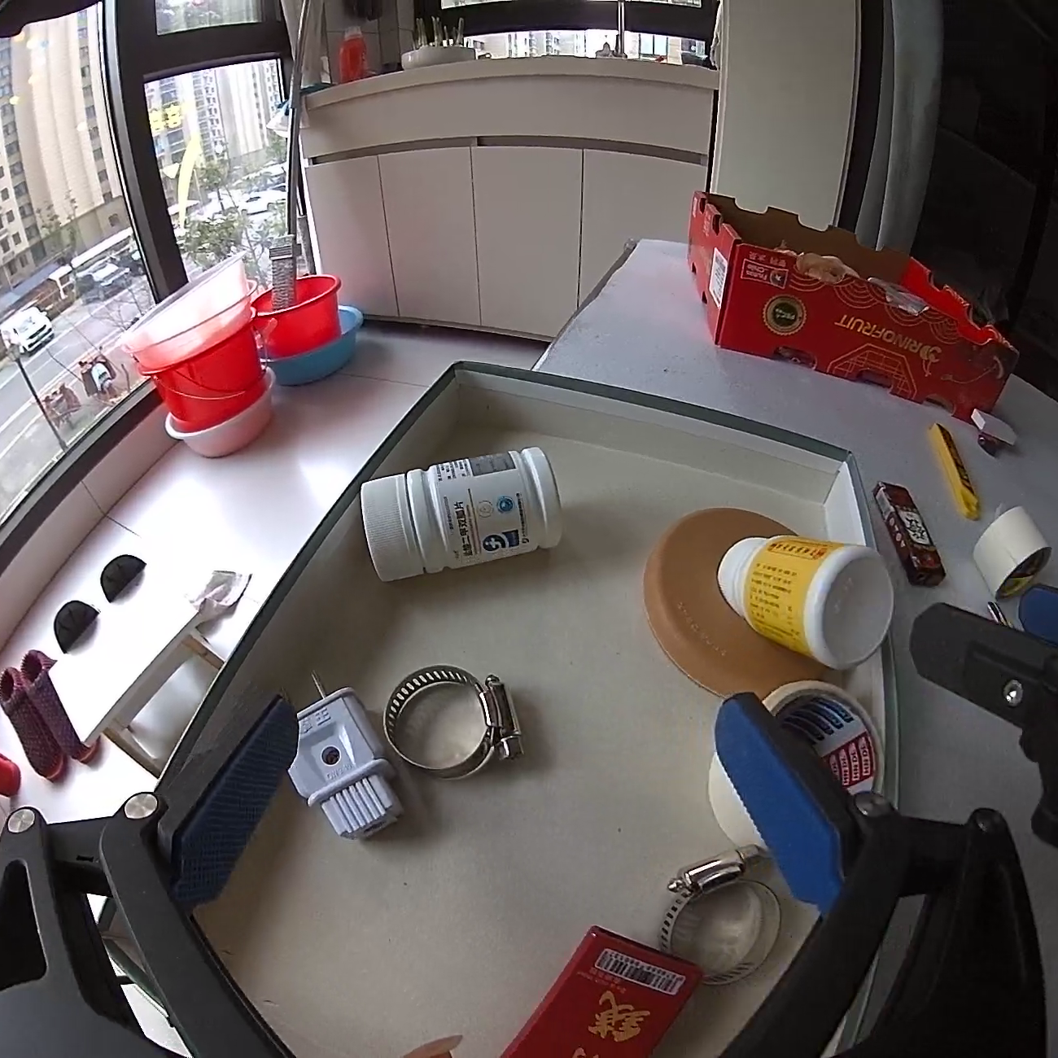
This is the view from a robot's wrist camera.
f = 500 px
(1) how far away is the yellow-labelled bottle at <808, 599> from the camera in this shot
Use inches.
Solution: approximately 4.4 inches
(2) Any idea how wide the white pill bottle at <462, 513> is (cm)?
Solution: approximately 3.7 centimetres
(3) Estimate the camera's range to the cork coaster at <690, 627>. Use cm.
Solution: approximately 15.7 centimetres
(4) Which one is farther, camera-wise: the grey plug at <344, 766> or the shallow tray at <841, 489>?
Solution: the shallow tray
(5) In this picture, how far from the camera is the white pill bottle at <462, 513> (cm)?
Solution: approximately 16.9 centimetres
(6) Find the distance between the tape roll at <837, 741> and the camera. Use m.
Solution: approximately 0.130 metres
